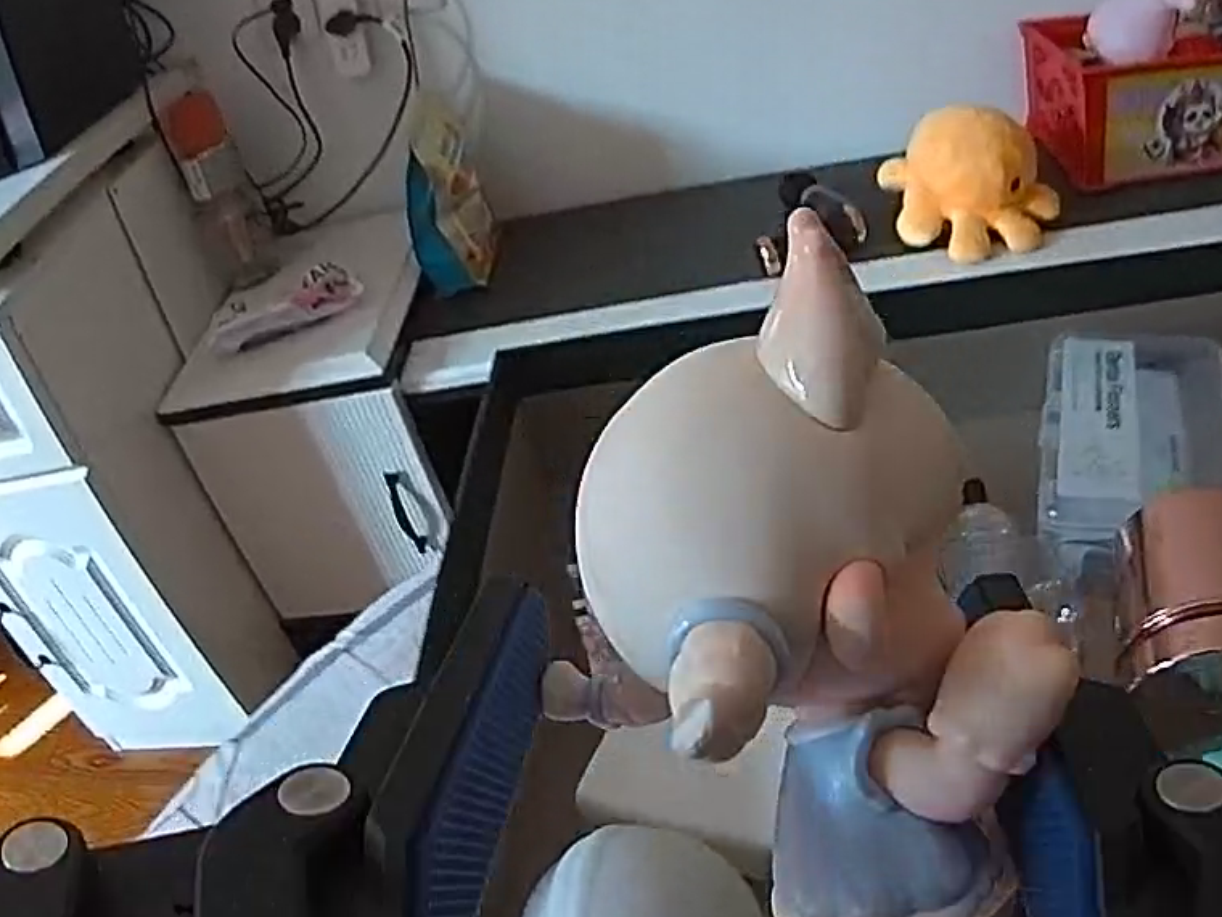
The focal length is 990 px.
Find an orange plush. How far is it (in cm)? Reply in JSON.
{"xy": [967, 172], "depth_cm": 103.3}
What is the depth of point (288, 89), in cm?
116.9
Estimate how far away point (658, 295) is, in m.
1.08
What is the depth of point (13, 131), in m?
0.85
